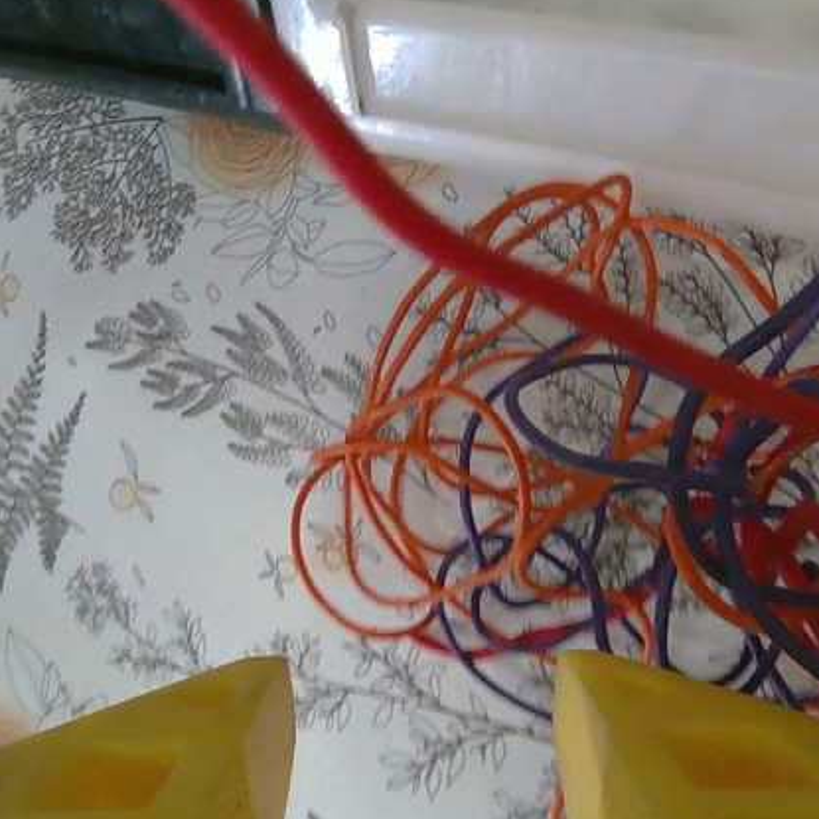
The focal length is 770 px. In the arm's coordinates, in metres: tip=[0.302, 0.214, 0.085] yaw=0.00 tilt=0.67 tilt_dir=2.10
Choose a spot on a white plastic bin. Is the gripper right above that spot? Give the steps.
White plastic bin: pixel (646, 89)
Where the gripper would land: (548, 608)
Gap right in the image ≈ 0.028 m
Gap up in the image ≈ 0.085 m
Image right, in the arm's axes = (cos(yaw), sin(yaw)) = (cos(0.00), sin(0.00)) = (1.000, 0.000)
Image up, in the arm's axes = (-sin(yaw), cos(yaw)) = (0.000, 1.000)
Move = gap right * image right + gap up * image up = 0.028 * (1.000, 0.000) + 0.085 * (0.000, 1.000) = (0.028, 0.085) m
Goal = tip + move = (0.302, 0.214) + (0.028, 0.085) = (0.330, 0.299) m
Distance to move = sqrt(0.028^2 + 0.085^2) = 0.089 m
Lined up (within 0.02 m)? 0.089 >= 0.02, so no
